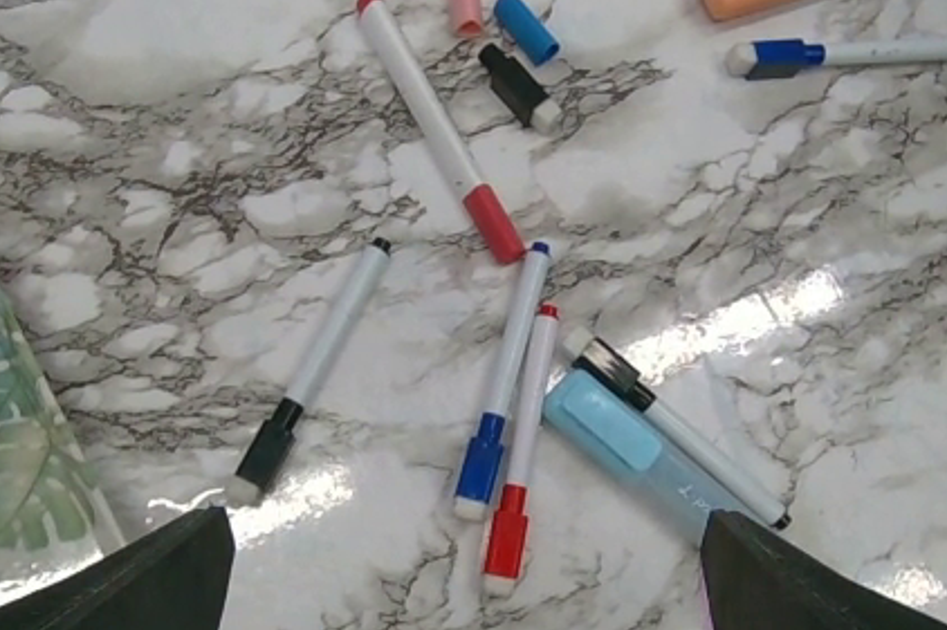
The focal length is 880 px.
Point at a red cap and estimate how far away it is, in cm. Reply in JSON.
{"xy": [485, 209], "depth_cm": 34.0}
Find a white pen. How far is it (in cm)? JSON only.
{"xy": [256, 476], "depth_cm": 31.0}
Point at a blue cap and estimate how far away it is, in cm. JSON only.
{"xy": [521, 23], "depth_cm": 35.4}
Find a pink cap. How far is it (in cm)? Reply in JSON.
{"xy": [465, 7], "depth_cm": 35.3}
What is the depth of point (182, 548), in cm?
12.8
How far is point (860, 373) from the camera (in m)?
0.361
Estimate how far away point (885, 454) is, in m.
0.357
